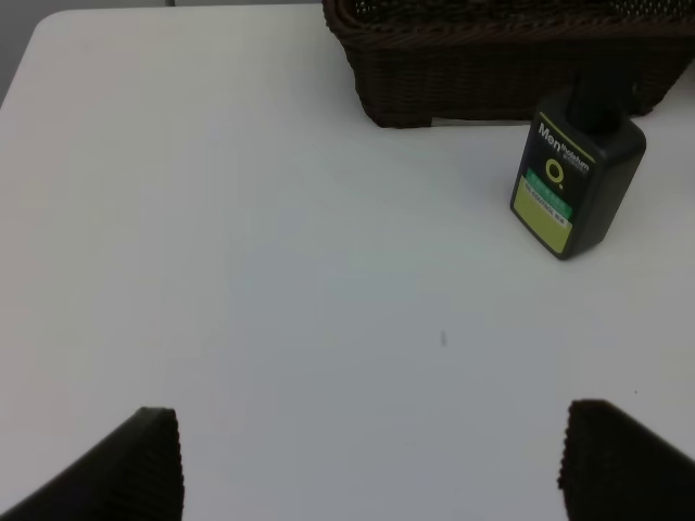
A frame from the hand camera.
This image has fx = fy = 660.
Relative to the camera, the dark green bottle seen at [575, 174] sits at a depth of 15.0 in.
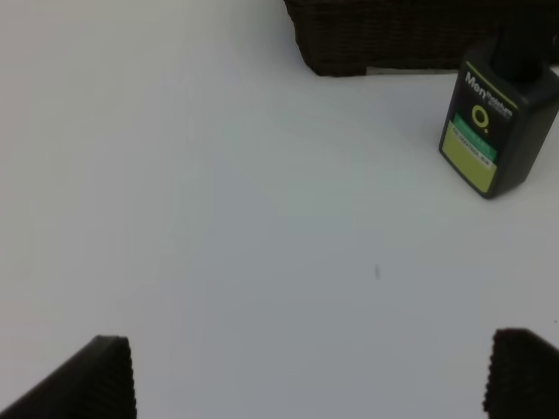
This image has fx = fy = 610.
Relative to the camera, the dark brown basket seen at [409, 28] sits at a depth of 18.6 in.
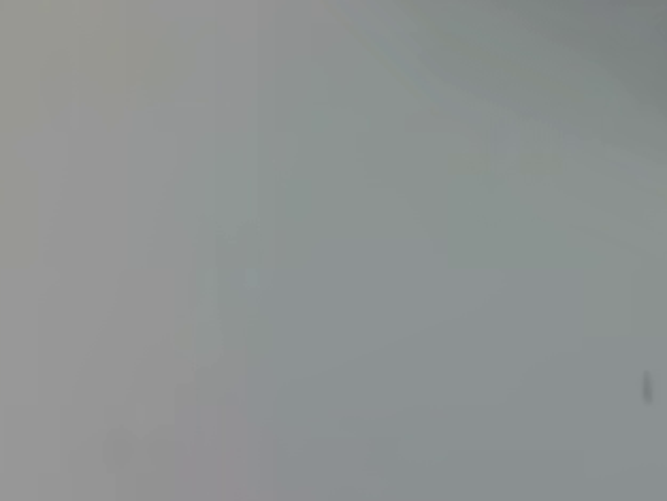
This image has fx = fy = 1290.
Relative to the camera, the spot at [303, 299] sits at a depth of 16.8 in.
